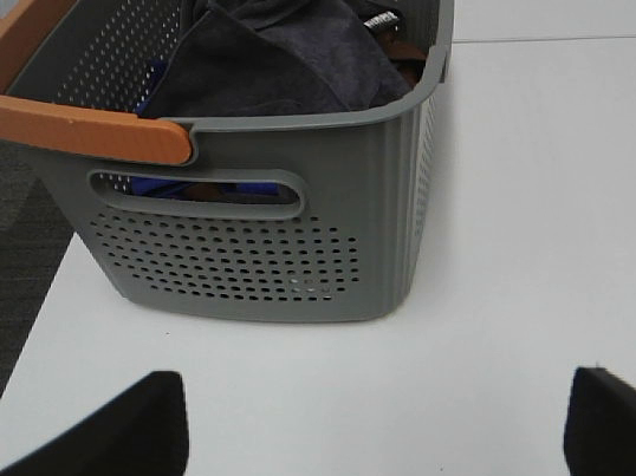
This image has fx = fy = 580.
Would cropping away the left half of this picture keep the orange handle at (96, 128) in view? no
If the orange handle at (96, 128) were slid straight up to the top edge of the photo, would it still be in the left half? yes
